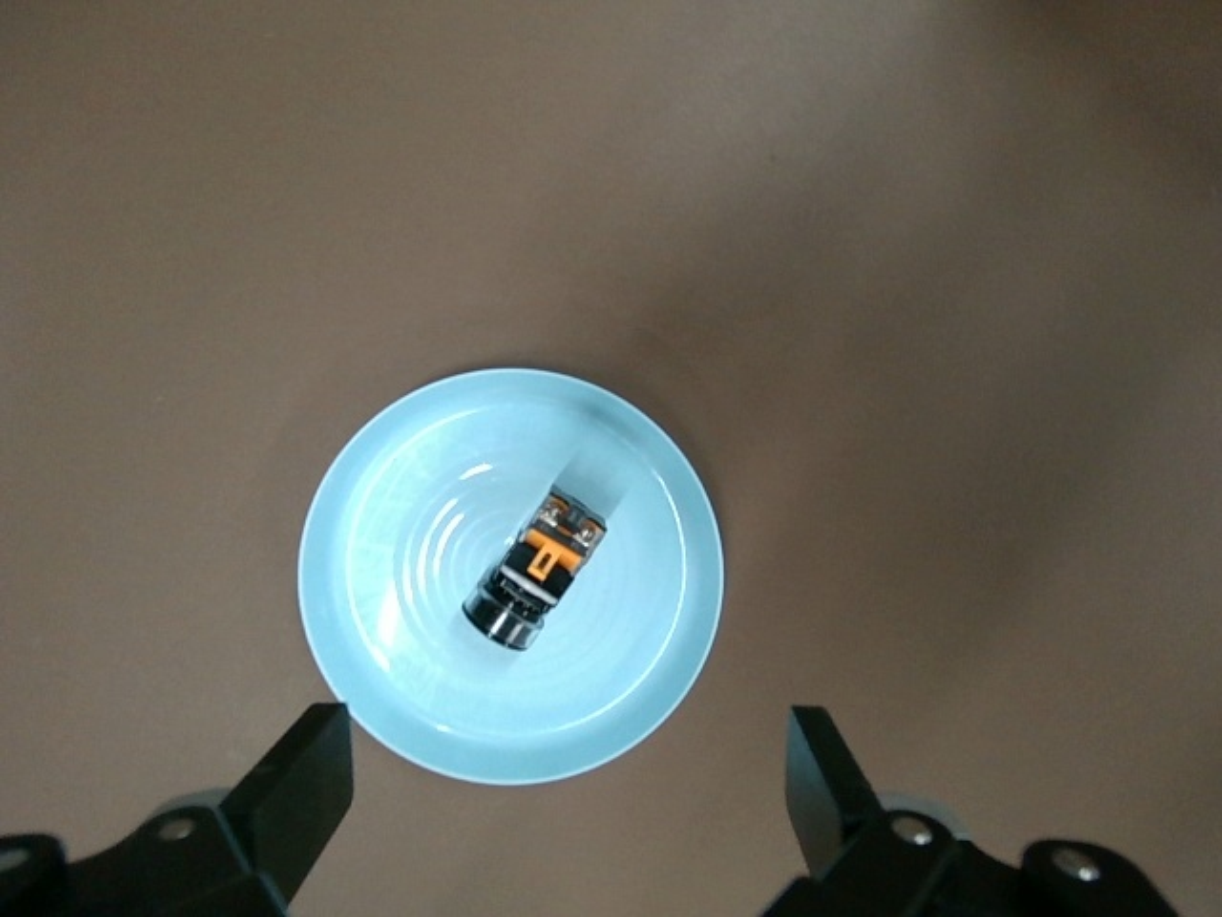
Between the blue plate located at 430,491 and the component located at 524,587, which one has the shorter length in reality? the component
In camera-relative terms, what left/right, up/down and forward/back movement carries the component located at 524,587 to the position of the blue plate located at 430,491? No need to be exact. 5 centimetres to the left, 4 centimetres up, 3 centimetres forward
